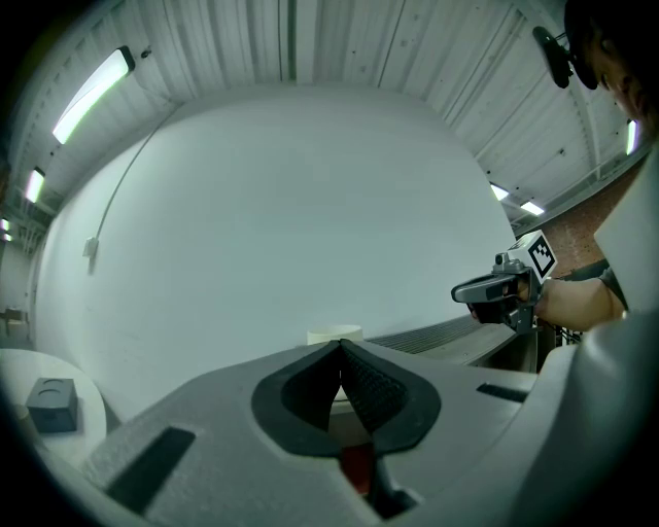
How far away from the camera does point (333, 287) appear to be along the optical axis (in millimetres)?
365

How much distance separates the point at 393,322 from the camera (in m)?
0.348

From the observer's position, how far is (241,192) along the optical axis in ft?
1.362

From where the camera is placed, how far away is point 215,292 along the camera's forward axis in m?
0.335

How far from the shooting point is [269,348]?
1.049 feet

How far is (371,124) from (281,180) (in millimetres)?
530

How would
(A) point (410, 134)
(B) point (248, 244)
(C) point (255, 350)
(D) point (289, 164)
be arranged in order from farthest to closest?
(A) point (410, 134)
(D) point (289, 164)
(B) point (248, 244)
(C) point (255, 350)

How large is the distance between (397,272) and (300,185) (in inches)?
14.76

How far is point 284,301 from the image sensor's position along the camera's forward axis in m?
0.348

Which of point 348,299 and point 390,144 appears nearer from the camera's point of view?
point 348,299

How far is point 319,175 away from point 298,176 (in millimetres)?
68

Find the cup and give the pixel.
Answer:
(335,335)

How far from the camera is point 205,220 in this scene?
0.382 meters

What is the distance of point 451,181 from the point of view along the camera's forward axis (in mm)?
509

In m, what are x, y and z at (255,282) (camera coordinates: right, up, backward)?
(-0.186, -0.047, -0.352)

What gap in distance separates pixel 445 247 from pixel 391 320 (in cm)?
28.5

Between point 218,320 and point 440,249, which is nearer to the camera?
point 218,320

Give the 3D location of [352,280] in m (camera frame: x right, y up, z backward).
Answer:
(0.048, -0.042, -0.373)
